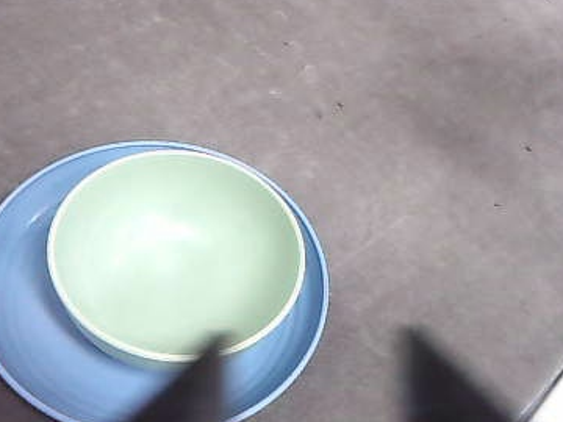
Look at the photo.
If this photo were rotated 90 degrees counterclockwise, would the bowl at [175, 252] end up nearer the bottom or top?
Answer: bottom
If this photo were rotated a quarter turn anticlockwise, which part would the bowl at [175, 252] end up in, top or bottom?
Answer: bottom
